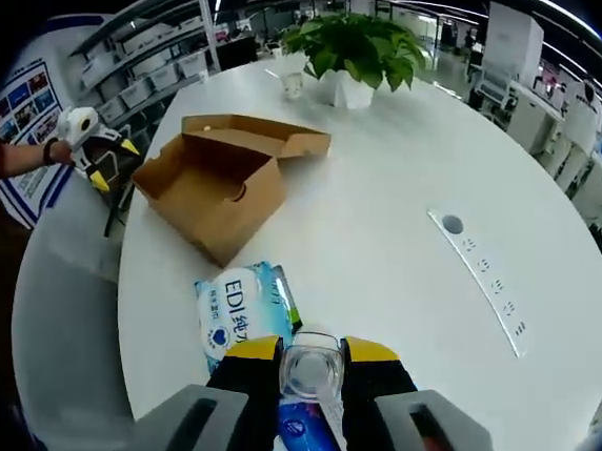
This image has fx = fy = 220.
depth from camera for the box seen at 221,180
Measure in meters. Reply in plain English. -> Measured from the camera, the box seen at 221,180 is 0.424 meters away.
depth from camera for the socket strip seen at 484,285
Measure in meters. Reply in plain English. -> Measured from the camera, the socket strip seen at 484,285 is 0.237 meters away.
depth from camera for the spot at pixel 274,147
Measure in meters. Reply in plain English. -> Measured from the camera, the spot at pixel 274,147 is 0.368 meters away.
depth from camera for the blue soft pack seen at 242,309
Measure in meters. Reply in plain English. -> Measured from the camera, the blue soft pack seen at 242,309 is 0.202 meters away.
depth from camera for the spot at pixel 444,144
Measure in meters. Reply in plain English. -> Measured from the camera, the spot at pixel 444,144 is 0.442 meters away.
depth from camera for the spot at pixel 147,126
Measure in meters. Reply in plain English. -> Measured from the camera, the spot at pixel 147,126 is 1.805 meters away.
